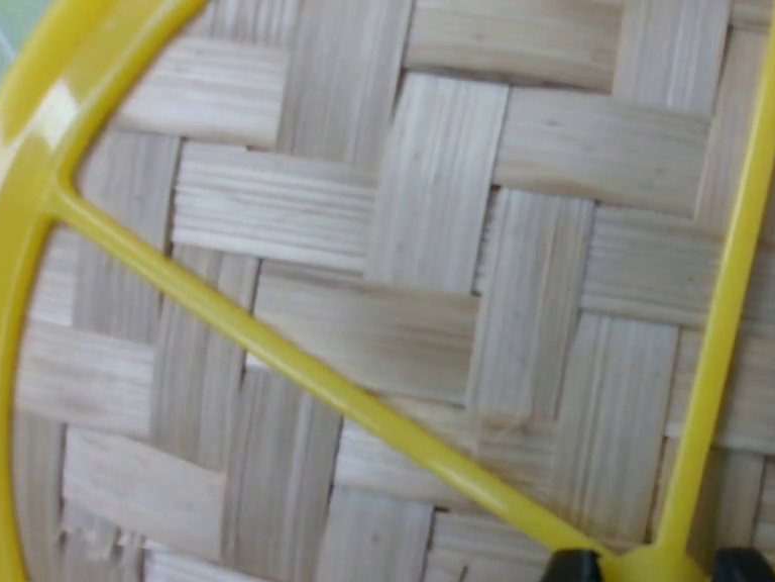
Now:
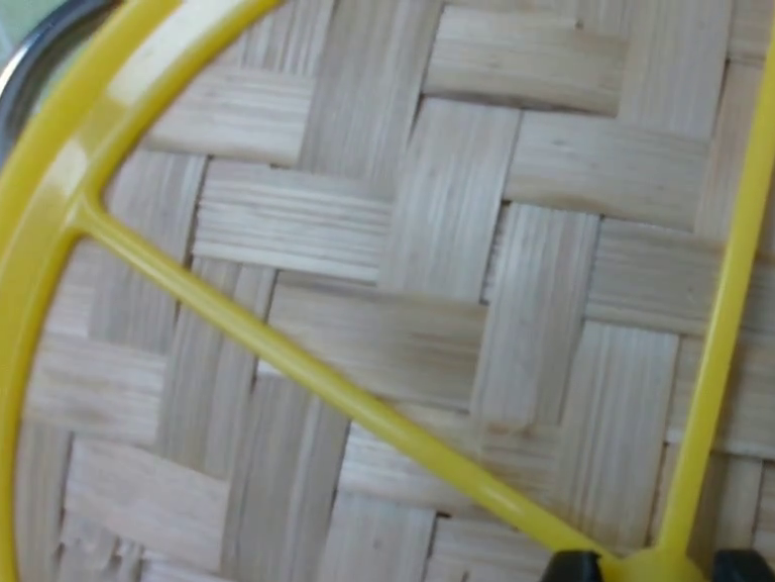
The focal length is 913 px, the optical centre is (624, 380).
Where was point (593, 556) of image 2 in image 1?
on the gripper
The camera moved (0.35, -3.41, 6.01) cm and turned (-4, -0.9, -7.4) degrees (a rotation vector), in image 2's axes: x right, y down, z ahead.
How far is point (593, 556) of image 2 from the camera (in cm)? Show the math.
Same point in image 1: it moves with the camera, so can't triangulate
Depth ~ 11.1 cm
